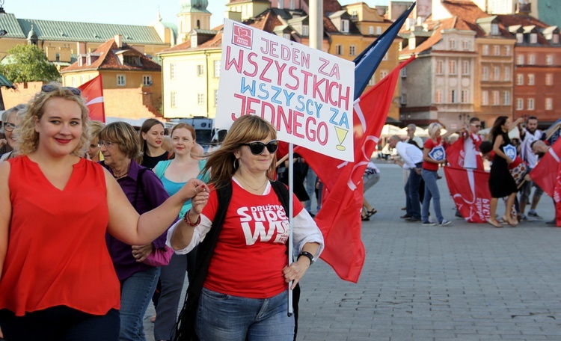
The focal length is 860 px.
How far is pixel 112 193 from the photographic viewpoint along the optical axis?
3.78 metres

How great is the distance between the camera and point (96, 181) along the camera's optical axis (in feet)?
12.2

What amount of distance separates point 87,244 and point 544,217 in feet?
44.6

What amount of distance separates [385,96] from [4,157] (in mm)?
3147

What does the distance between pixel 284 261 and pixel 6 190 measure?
1.50m

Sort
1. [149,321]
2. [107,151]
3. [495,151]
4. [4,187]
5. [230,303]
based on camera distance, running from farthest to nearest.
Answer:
1. [495,151]
2. [149,321]
3. [107,151]
4. [230,303]
5. [4,187]

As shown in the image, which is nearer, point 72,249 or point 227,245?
point 72,249

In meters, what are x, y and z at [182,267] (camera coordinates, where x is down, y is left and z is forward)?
(0.68, 0.69, 6.05)

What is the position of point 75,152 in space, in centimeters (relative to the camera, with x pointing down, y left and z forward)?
(-8, 90, 377)

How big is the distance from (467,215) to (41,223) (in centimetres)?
1212

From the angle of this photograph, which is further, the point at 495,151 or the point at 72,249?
the point at 495,151

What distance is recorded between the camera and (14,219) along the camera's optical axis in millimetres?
3469

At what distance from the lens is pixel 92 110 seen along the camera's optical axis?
11.6 m

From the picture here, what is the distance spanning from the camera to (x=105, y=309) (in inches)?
143

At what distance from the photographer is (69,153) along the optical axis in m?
3.69

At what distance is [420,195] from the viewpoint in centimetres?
1582

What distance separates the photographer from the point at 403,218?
51.6ft

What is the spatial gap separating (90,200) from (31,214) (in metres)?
0.26

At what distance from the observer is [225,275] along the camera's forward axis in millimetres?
4207

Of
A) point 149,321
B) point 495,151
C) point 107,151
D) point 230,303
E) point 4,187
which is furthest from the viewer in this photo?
point 495,151

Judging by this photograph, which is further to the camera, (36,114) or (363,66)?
(363,66)

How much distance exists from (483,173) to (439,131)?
107 centimetres

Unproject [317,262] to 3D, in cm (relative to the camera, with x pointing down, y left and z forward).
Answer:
(114, -46, 1055)
